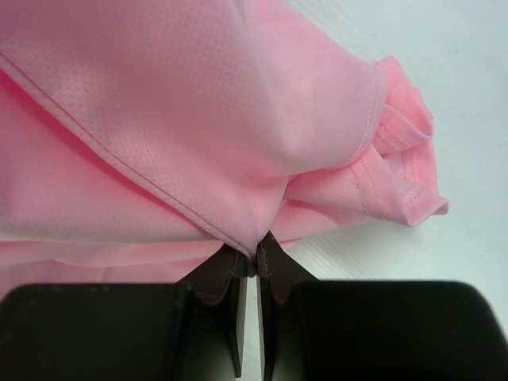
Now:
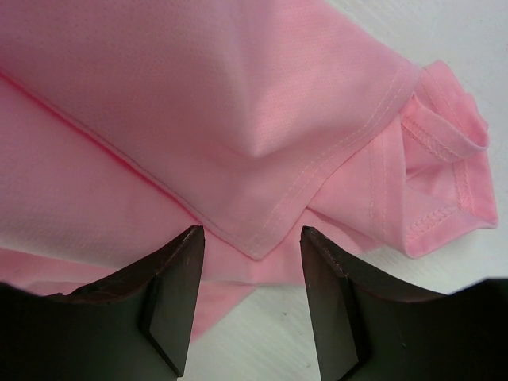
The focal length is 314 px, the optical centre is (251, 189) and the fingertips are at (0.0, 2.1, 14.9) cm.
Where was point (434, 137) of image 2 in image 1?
[386, 127]
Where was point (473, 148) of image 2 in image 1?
[421, 138]
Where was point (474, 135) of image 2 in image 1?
[421, 124]
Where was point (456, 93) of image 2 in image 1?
[406, 86]
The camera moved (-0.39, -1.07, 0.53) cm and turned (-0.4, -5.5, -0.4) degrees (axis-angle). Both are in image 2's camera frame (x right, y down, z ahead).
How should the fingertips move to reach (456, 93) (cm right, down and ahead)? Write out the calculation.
Same point in image 1: (406, 86)
Lens distortion: small
Corrected for the turn = (406, 86) rotated by (0.4, 5.5, 0.4) degrees = (447, 79)
Shift in y = 79 - 93 = -14 px
Pixels from centre = 79 - 189 = -110 px
Depth = (focal length × move down - pixels from centre × move ahead) / shift = (314 × (-1.07) - (-110) × 0.53) / (-14) = (-335.98 - (-58.3)) / (-14) = -277.68 / (-14) = 19.8 cm
Right of the camera ≈ 13.1 cm
Down from the camera ≈ -6.2 cm
Offset = (right, down, depth) - fingertips = (13.1, -6.2, 19.8) - (0.0, 2.1, 14.9) = (13.1, -8.3, 4.9) cm
Between the fingers? no
